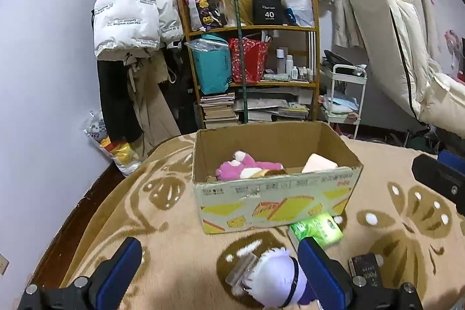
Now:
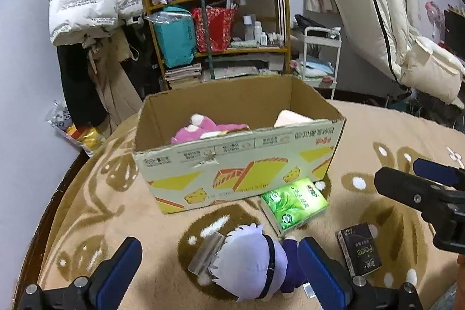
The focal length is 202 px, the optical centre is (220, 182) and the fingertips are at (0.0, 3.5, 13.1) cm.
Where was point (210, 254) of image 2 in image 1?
[245, 270]
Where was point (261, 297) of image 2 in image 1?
[284, 306]
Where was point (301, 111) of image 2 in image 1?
[327, 155]
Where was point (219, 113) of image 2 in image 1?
[258, 151]
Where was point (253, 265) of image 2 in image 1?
[280, 279]
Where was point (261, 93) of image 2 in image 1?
[294, 137]
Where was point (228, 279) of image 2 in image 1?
[259, 290]
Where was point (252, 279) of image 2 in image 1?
[278, 291]
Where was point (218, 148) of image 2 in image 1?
[262, 186]
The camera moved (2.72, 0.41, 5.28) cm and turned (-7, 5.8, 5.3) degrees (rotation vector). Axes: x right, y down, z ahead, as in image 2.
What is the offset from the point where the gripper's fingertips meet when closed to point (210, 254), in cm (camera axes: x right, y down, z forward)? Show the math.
Same point in image 1: (245, 270)
Lens distortion: too large to triangulate
Depth by eye ≈ 22.0 cm
Right of the camera ≈ -1.1 cm
Down from the camera ≈ 8.1 cm
From the fingertips = (right, down, depth) − fingertips = (-1.1, 8.1, 22.0) − (0.0, 3.5, 13.1) = (-1.1, 4.6, 8.9) cm
Between the fingers? no
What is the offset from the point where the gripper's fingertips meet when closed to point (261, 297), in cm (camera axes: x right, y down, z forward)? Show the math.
Same point in image 1: (284, 306)
Lens distortion: too large to triangulate
Depth by eye ≈ 17.2 cm
Right of the camera ≈ 4.1 cm
Down from the camera ≈ 11.2 cm
From the fingertips = (right, down, depth) − fingertips = (4.1, 11.2, 17.2) − (0.0, 3.5, 13.1) = (4.1, 7.7, 4.1) cm
Between the fingers? no
